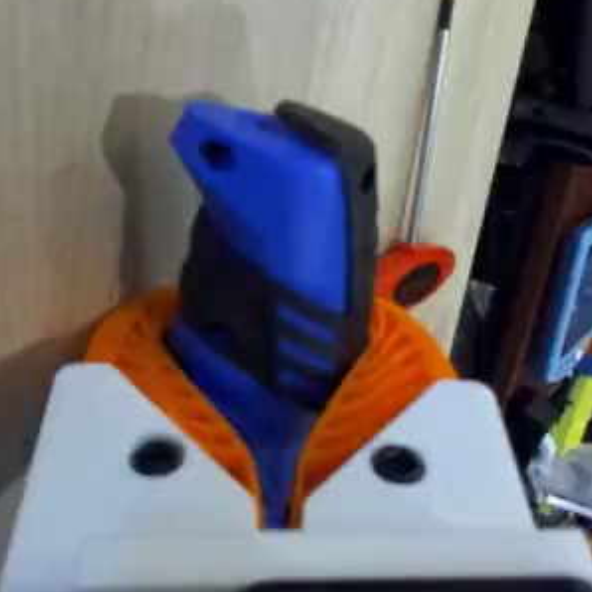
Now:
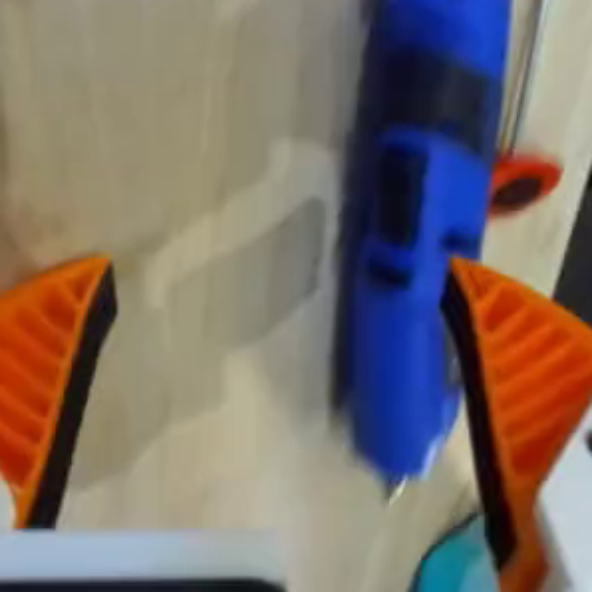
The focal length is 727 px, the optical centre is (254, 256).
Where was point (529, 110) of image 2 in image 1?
[424, 198]
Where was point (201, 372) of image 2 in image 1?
hidden
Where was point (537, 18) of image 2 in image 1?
[431, 102]
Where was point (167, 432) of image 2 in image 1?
hidden
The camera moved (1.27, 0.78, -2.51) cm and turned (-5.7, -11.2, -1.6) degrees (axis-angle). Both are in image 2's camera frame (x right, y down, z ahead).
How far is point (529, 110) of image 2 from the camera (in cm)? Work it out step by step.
Match in image 1: (424, 198)
Lens distortion: small
Without the rotation = (424, 198) rotated by (5.7, 11.2, 1.6) degrees = (590, 125)
Shift in x = 590 - 529 = 61 px
Pixels from centre = 590 - 254 = 336 px
Depth = (focal length * move right - pixels from centre * move ahead) / shift = (727 * 1.27 - 336 * (-2.51)) / 61 = (923.29 - (-843.36)) / 61 = 1766.65 / 61 = 29.0 cm
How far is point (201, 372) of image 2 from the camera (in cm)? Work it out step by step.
Match in image 1: hidden, so can't triangulate
Estimated depth: about 23.0 cm
